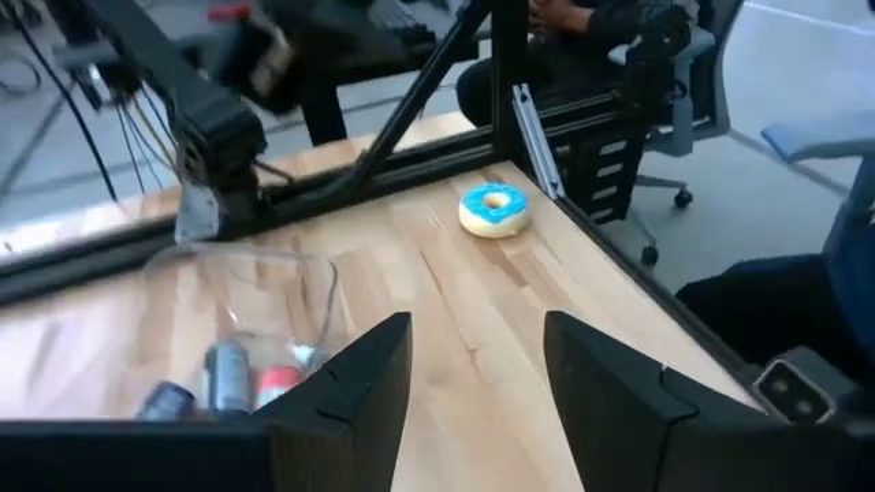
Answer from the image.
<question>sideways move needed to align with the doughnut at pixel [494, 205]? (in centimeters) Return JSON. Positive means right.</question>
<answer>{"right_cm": 5.1}</answer>
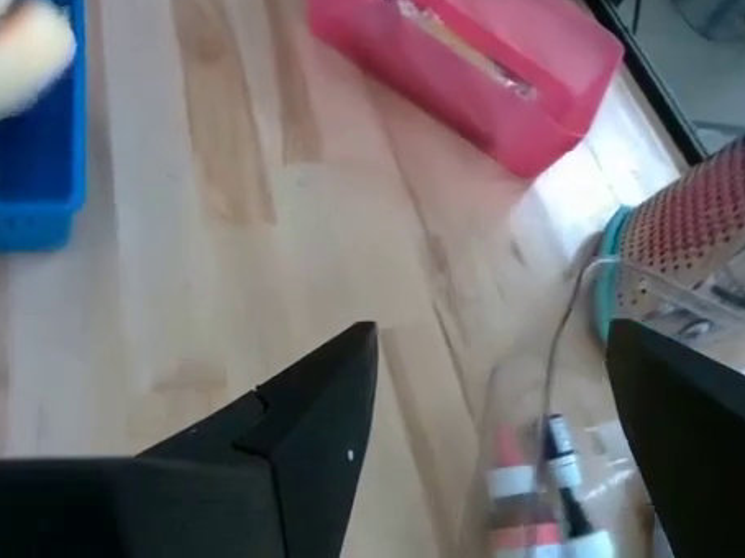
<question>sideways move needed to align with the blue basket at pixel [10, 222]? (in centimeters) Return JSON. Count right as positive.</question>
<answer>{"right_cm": -21.1}</answer>
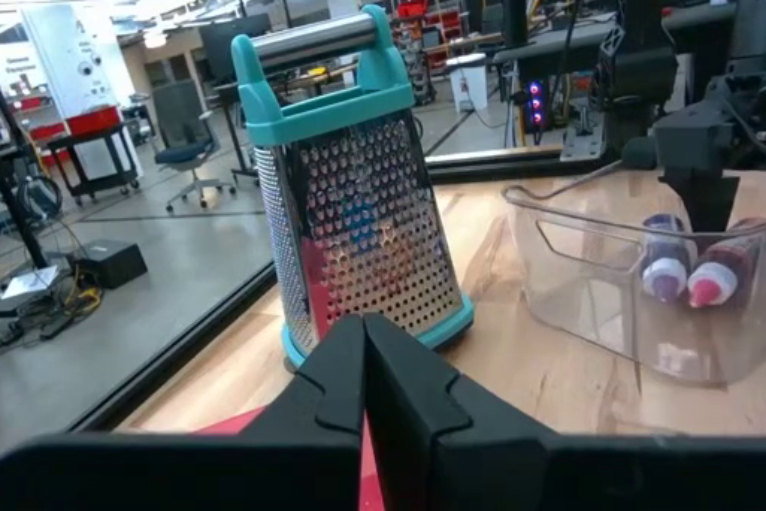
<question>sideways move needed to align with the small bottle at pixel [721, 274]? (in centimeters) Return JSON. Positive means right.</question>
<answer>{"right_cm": 21.3}</answer>
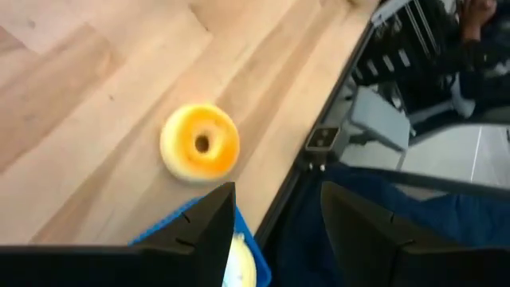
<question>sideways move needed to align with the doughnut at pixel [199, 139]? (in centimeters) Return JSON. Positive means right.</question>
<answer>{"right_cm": -6.8}</answer>
